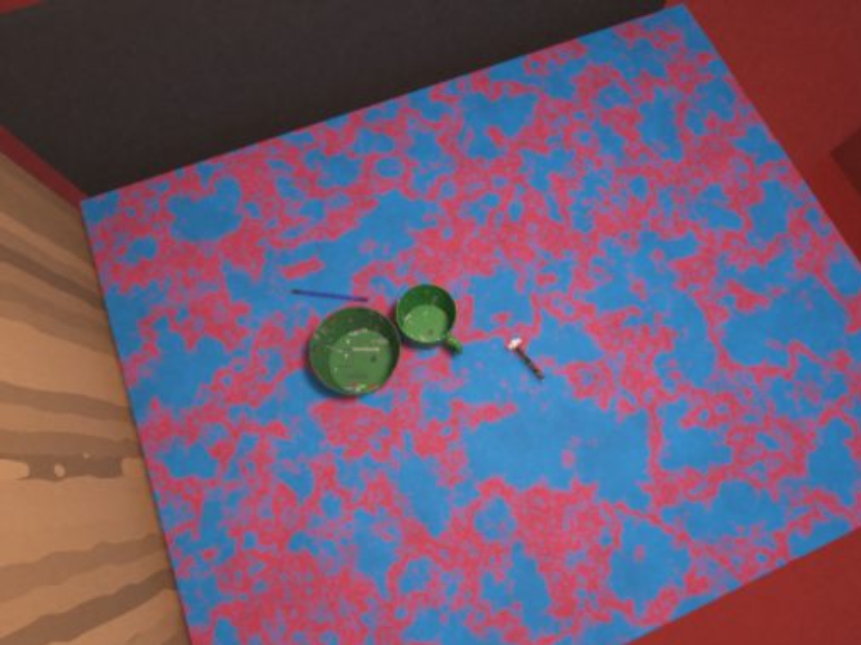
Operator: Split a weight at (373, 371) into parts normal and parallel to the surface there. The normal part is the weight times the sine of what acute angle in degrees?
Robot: approximately 90 deg
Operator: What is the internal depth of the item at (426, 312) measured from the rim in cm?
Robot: approximately 8 cm
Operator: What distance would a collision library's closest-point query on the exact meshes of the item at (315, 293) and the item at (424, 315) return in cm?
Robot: approximately 7 cm
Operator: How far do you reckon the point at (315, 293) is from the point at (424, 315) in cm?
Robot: approximately 19 cm
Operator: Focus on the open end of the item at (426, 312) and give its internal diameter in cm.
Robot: approximately 9 cm
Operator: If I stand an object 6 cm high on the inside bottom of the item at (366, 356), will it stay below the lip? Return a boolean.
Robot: true
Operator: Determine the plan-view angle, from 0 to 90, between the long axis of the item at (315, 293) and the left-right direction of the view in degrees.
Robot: approximately 7 deg
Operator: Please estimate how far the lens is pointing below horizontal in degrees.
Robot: approximately 74 deg
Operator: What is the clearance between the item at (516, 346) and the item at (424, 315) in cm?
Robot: approximately 8 cm
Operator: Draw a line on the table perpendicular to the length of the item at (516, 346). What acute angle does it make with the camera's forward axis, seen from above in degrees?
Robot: approximately 53 deg
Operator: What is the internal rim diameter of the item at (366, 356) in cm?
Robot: approximately 13 cm
